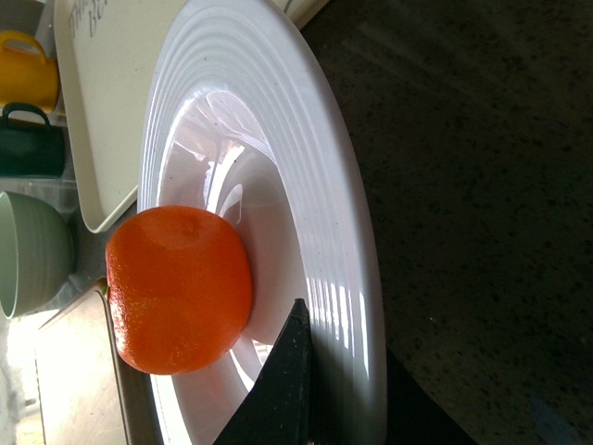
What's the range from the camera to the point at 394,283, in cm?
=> 13.9 cm
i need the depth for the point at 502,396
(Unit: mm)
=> 114 mm
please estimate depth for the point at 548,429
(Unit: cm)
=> 10.6 cm
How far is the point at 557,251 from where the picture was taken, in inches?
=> 4.0 in
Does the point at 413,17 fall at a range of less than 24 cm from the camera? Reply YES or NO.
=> YES
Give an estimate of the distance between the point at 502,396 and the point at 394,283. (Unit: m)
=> 0.049 m
